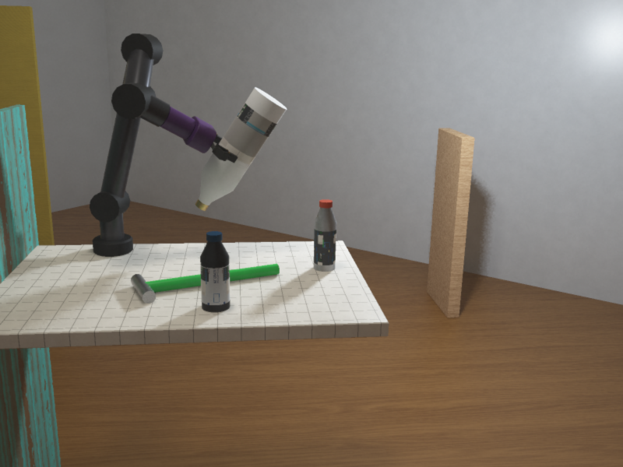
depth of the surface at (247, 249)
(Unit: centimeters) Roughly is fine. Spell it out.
One hundred sixty-six centimetres.
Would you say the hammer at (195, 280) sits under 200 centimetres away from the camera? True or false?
True.
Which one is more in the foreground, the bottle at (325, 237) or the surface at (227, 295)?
The surface at (227, 295).
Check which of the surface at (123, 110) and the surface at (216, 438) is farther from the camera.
The surface at (216, 438).
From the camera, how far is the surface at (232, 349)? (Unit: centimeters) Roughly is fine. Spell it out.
Two hundred eighty centimetres.
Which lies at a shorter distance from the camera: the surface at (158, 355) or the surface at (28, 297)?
The surface at (28, 297).
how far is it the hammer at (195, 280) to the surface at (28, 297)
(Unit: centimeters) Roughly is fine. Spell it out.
Thirty-three centimetres.
